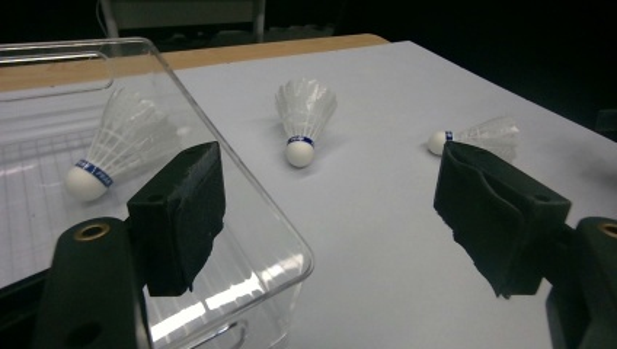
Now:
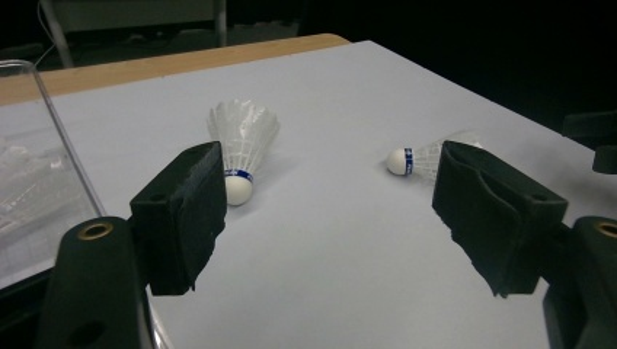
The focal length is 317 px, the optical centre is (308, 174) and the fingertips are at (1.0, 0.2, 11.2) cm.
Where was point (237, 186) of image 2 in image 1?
[303, 150]
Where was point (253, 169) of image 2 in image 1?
[315, 138]
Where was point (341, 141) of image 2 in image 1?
[386, 125]
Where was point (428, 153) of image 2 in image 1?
[467, 136]
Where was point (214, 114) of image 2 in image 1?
[283, 90]
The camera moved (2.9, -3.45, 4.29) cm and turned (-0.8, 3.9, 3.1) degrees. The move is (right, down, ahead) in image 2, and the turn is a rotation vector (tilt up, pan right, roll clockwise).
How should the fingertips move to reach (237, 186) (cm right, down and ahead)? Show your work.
Match in image 1: (303, 150)
Lens distortion: small
Corrected for the turn = (303, 150) rotated by (0.8, -3.9, -3.1) degrees = (280, 146)
Shift in x = 280 - 237 = 43 px
Pixels from centre = 280 - 308 = -28 px
Depth = (focal length × move right - pixels from centre × move ahead) / shift = (317 × 2.9 - (-28) × 4.29) / 43 = (919.3 - (-120.12)) / 43 = 1039.42 / 43 = 24.2 cm
Right of the camera = (x - centre x) × depth / focal length = (237 - 308) × 24.2 / 317 = -5.4 cm
Down from the camera = (y - centre y) × depth / focal length = (186 - 174) × 24.2 / 317 = 0.9 cm
Offset = (right, down, depth) - fingertips = (-5.4, 0.9, 24.2) - (1.0, 0.2, 11.2) = (-6.4, 0.7, 13.0) cm
If I closed now, would that point be between the fingertips? no
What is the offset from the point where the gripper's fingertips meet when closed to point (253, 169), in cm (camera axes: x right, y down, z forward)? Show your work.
Match in image 1: (315, 138)
Lens distortion: small
Corrected for the turn = (315, 138) rotated by (0.8, -3.9, -3.1) degrees = (291, 134)
Shift in x = 291 - 253 = 38 px
Pixels from centre = 291 - 308 = -17 px
Depth = (focal length × move right - pixels from centre × move ahead) / shift = (317 × 2.9 - (-17) × 4.29) / 38 = (919.3 - (-72.93)) / 38 = 992.23 / 38 = 26.1 cm
Right of the camera = (x - centre x) × depth / focal length = (253 - 308) × 26.1 / 317 = -4.5 cm
Down from the camera = (y - centre y) × depth / focal length = (169 - 174) × 26.1 / 317 = -0.4 cm
Offset = (right, down, depth) - fingertips = (-4.5, -0.4, 26.1) - (1.0, 0.2, 11.2) = (-5.5, -0.6, 14.9) cm
If I closed now, would that point be between the fingertips? no
